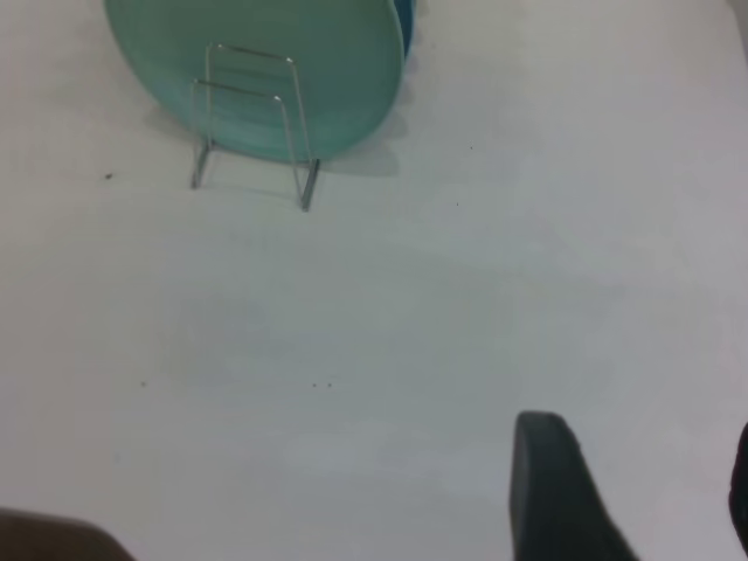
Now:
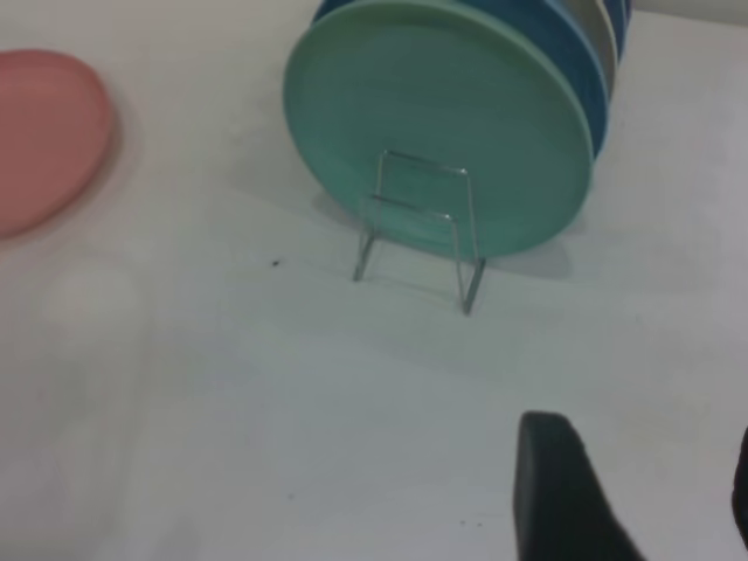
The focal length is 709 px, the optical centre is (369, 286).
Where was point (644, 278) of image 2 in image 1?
[461, 171]
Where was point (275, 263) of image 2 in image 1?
[107, 176]
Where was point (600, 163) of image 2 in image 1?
[416, 77]
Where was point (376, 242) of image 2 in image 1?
[212, 153]
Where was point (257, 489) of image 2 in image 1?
[106, 384]
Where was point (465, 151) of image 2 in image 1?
[289, 43]
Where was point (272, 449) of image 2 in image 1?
[119, 346]
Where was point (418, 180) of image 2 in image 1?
[247, 80]
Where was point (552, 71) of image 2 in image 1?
out of view
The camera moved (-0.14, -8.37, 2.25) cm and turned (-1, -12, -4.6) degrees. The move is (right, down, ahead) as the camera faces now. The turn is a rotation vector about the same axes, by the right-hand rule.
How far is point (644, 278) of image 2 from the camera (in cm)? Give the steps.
Same point in image 1: (461, 171)
Lens distortion: small
Without the rotation = (461, 171) rotated by (1, 12, 4.6) degrees = (629, 166)
Disparity in y = 166 - 278 = -112 px
Pixels from centre = 166 - 286 = -120 px
Depth = (focal length × move down - pixels from centre × move ahead) / disparity = (709 × (-8.37) - (-120) × 2.25) / (-112) = (-5934.33 - (-270)) / (-112) = -5664.33 / (-112) = 50.6 cm
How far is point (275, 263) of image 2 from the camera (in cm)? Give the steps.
Same point in image 1: (107, 176)
Lens distortion: small
Without the rotation = (107, 176) rotated by (1, 12, 4.6) degrees = (275, 155)
Disparity in y = 155 - 263 = -108 px
Pixels from centre = 155 - 286 = -131 px
Depth = (focal length × move down - pixels from centre × move ahead) / disparity = (709 × (-8.37) - (-131) × 2.25) / (-108) = (-5934.33 - (-294.75)) / (-108) = -5639.58 / (-108) = 52.2 cm
